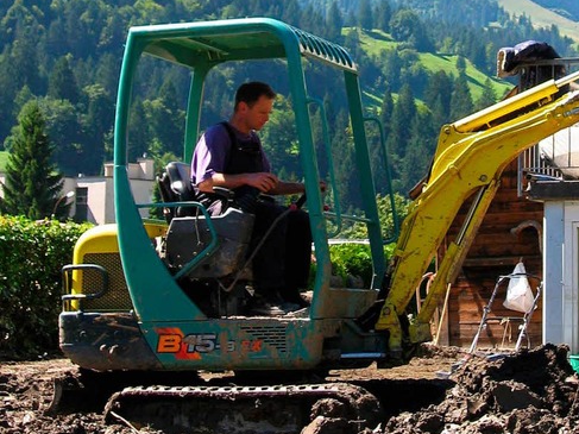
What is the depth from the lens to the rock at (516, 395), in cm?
987.5
